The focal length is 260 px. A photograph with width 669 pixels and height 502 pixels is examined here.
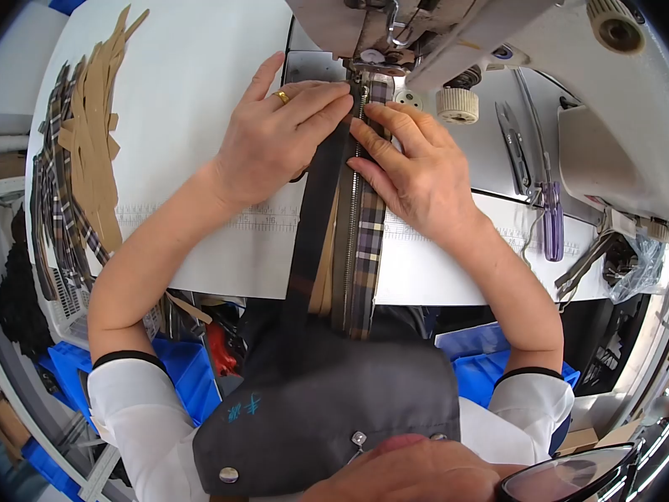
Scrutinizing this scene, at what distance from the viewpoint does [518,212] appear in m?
0.23

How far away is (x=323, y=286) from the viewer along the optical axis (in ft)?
0.79

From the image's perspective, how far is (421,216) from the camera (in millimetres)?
187

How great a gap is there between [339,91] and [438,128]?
0.269ft

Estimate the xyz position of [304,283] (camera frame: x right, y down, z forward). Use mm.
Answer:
(-23, 25, 198)

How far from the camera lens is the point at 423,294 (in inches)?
10.00

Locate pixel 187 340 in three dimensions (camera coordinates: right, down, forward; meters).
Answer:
(-0.358, 0.217, 0.525)

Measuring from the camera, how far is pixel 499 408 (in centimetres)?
19.8

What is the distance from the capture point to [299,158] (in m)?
0.15

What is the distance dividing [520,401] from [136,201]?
45.8 centimetres

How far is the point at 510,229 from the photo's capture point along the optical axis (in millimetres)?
238

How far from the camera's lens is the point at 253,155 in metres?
0.15

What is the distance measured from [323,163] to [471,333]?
0.63 meters

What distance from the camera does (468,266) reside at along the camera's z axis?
20.4 centimetres

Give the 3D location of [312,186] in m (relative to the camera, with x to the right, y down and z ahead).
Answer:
(-0.016, -0.046, 0.179)
